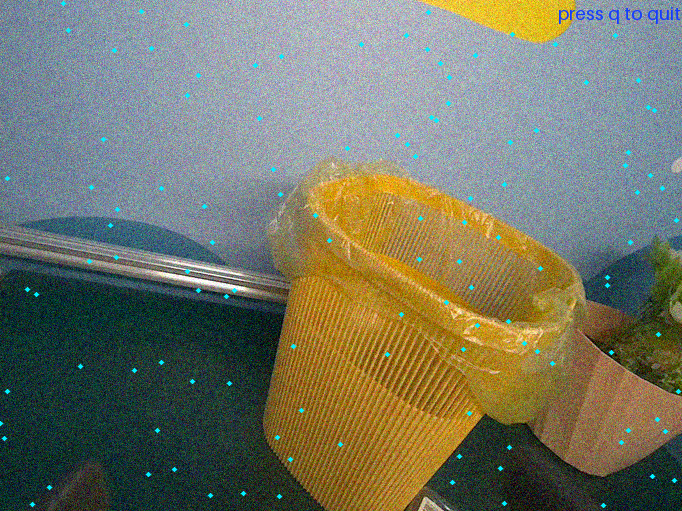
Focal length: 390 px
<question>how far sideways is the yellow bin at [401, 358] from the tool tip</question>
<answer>8.8 centimeters right</answer>
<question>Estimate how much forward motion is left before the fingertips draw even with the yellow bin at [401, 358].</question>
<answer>18.9 centimeters</answer>
